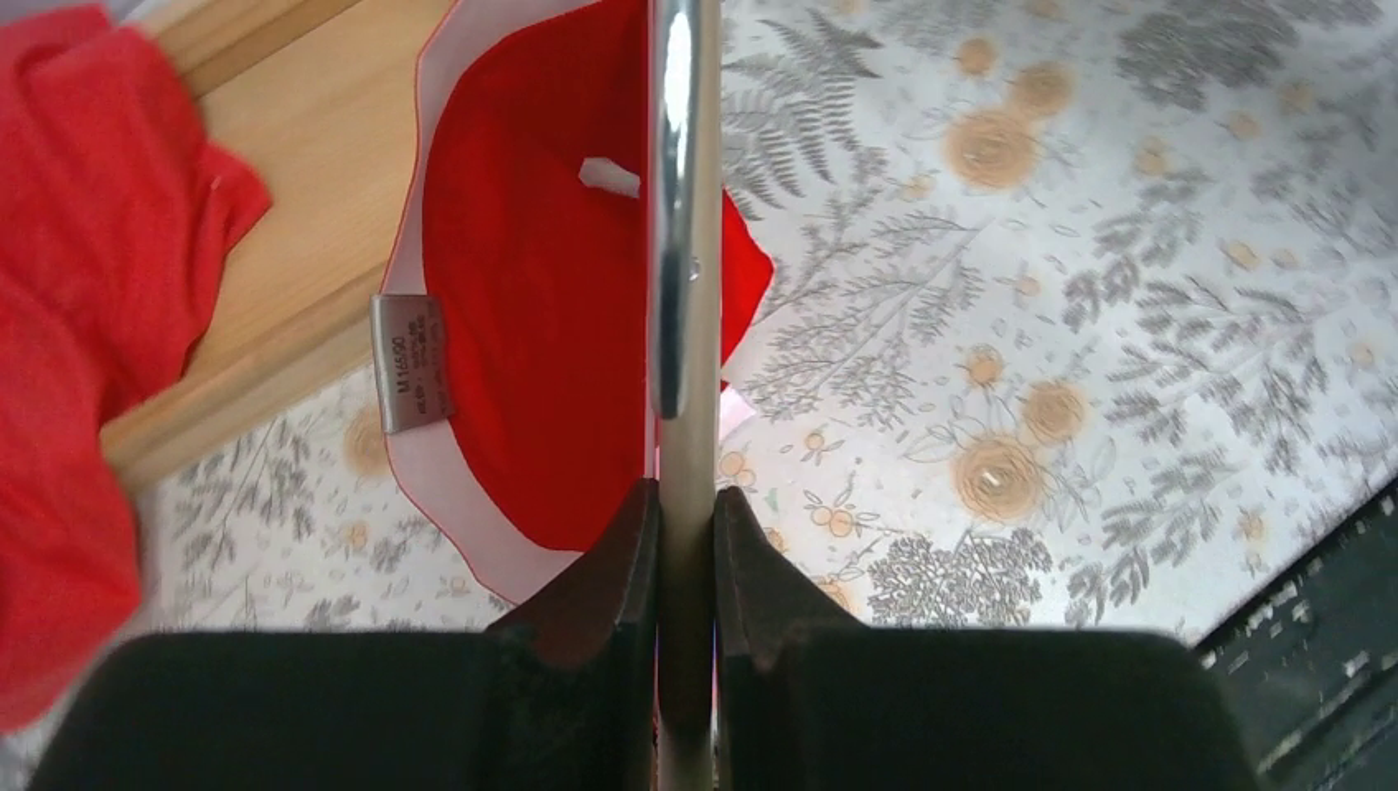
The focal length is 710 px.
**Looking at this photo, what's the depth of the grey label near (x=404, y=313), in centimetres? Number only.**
16.8

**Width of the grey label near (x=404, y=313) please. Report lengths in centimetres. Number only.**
1.7

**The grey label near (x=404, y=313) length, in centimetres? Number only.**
3.1

